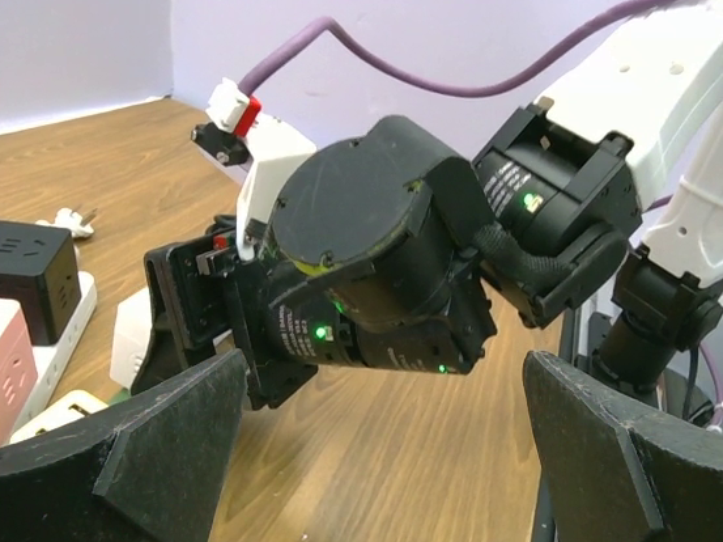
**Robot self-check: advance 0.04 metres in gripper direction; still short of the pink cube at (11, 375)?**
yep

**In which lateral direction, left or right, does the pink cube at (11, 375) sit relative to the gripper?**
left

